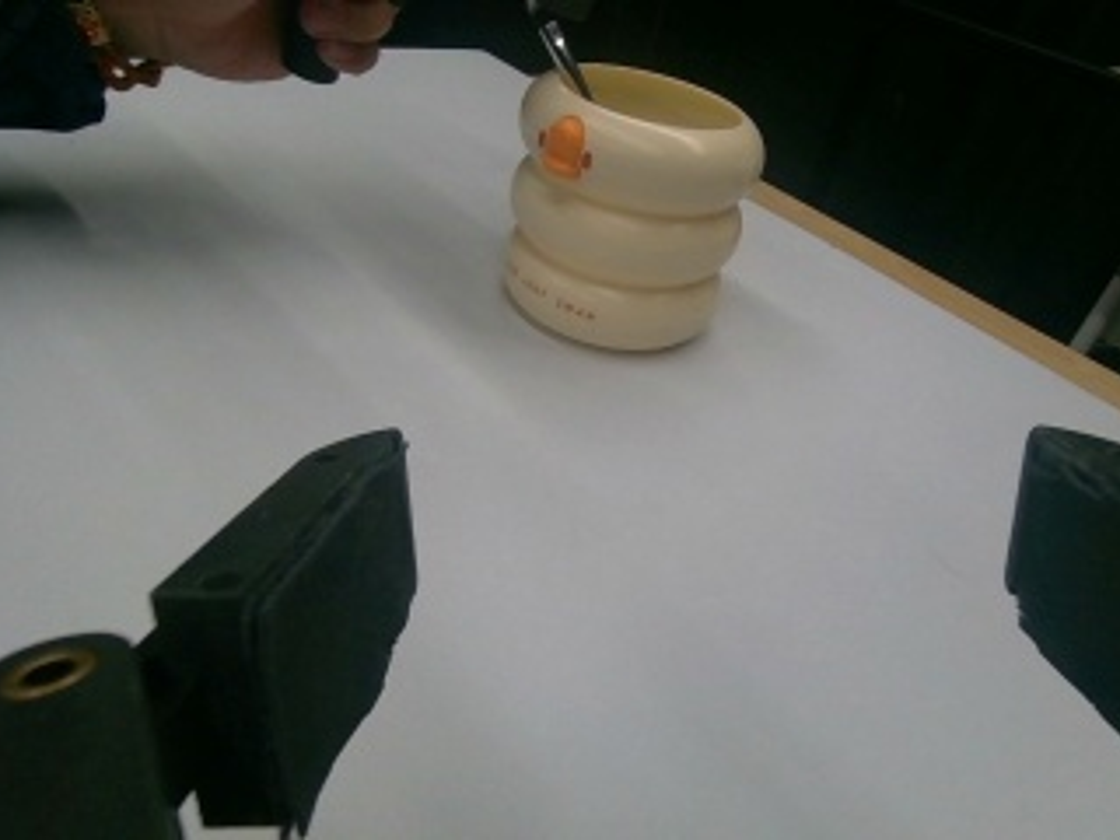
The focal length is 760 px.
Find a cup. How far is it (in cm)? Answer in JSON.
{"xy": [642, 166], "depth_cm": 28.2}
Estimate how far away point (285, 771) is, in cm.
6.3
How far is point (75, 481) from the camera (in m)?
0.22
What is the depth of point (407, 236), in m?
0.38
